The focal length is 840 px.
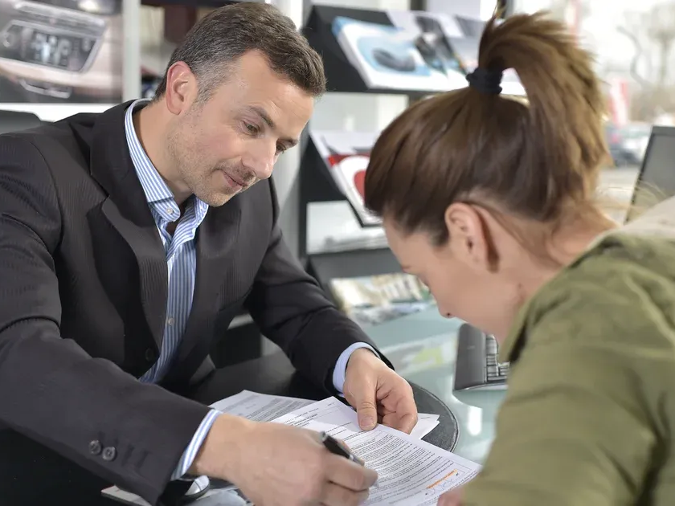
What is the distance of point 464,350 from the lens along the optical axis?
5.76 ft

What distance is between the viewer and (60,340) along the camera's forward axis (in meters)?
1.14

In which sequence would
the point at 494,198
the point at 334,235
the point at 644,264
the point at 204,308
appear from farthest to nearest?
the point at 334,235 > the point at 204,308 > the point at 494,198 > the point at 644,264

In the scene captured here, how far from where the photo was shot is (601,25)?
2985mm

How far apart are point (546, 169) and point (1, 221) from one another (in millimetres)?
869

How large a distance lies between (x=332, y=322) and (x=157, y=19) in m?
1.24

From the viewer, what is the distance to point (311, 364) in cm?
146

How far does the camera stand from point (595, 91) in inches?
32.1

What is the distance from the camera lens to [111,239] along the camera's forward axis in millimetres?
1408

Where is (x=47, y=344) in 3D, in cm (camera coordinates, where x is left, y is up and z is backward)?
(38, -12, -112)

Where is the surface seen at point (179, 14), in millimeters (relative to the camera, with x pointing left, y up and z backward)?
(441, 668, -2387)

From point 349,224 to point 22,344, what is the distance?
182 centimetres

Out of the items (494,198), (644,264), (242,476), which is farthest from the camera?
(242,476)

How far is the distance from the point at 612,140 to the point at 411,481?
0.47 meters

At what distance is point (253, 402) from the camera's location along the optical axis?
1306 mm

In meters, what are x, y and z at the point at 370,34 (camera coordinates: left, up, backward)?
(-0.10, 0.64, -2.46)

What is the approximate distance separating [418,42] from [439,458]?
176cm

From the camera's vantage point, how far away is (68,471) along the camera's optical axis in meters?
1.05

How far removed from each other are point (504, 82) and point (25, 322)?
730 millimetres

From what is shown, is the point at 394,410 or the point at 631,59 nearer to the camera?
the point at 394,410

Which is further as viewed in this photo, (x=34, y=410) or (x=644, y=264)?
(x=34, y=410)

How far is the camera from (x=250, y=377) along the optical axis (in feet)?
4.85

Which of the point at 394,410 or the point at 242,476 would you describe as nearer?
the point at 242,476
